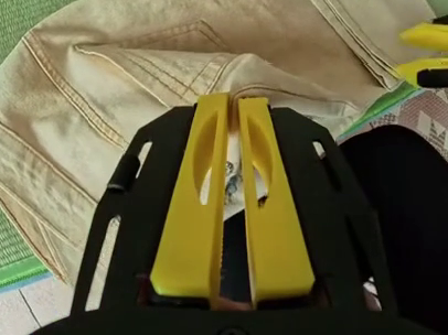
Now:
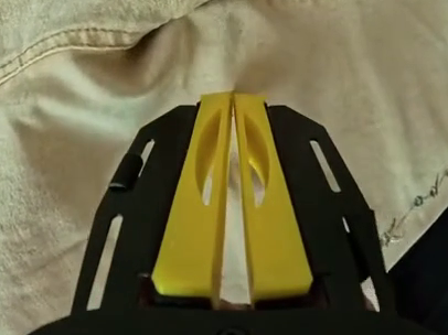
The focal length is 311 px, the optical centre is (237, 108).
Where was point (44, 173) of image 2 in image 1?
[127, 3]
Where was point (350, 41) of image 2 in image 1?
out of view
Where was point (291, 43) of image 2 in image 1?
out of view
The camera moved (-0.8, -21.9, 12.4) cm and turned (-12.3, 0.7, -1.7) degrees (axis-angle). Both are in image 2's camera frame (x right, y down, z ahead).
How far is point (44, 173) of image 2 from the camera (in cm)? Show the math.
In image 1: (127, 3)
Lens distortion: too large to triangulate
Estimated depth ≈ 15.7 cm
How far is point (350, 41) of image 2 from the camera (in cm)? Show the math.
In image 1: out of view, so can't triangulate
Estimated depth ≈ 23.5 cm
